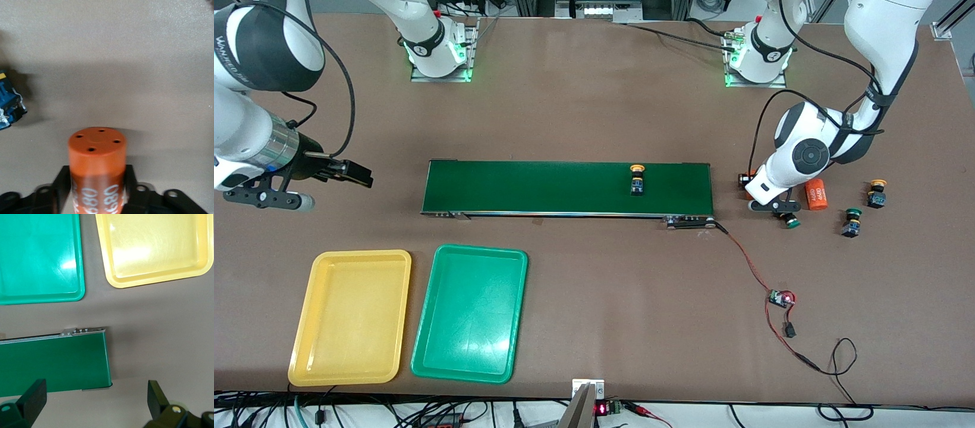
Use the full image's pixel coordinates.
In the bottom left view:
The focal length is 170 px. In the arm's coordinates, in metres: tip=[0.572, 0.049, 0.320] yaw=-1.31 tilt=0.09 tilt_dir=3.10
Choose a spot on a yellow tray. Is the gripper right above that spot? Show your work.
Yellow tray: pixel (158, 245)
Going straight down, the gripper lands at: (108, 319)
Gap right in the picture: about 0.130 m
Gap up in the picture: about 0.192 m
Picture right, in the arm's axes = (cos(yaw), sin(yaw)) = (cos(-1.31), sin(-1.31)) = (0.258, -0.966)
Picture up, in the arm's axes = (-sin(yaw), cos(yaw)) = (0.966, 0.258)
Move = gap right * picture right + gap up * picture up = 0.130 * (0.258, -0.966) + 0.192 * (0.966, 0.258) = (0.219, -0.076) m
New position = tip + move = (0.572, 0.049) + (0.219, -0.076) = (0.791, -0.027) m
Distance to move = sqrt(0.219^2 + (-0.076)^2) = 0.232 m
Lined up (within 0.02 m)? 0.232 >= 0.02, so no
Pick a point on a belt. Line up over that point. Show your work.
Belt: pixel (38, 366)
Going straight down, the gripper lands at: (108, 319)
Gap right in the picture: about -0.180 m
Gap up in the picture: about -0.108 m
Picture right, in the arm's axes = (cos(yaw), sin(yaw)) = (cos(-1.31), sin(-1.31)) = (0.258, -0.966)
Picture up, in the arm's axes = (-sin(yaw), cos(yaw)) = (0.966, 0.258)
Move = gap right * picture right + gap up * picture up = -0.180 * (0.258, -0.966) + (-0.108) * (0.966, 0.258) = (-0.151, 0.146) m
New position = tip + move = (0.572, 0.049) + (-0.151, 0.146) = (0.421, 0.195) m
Distance to move = sqrt((-0.151)^2 + 0.146^2) = 0.210 m
Lined up before moving (within 0.02 m)? 0.210 >= 0.02, so no
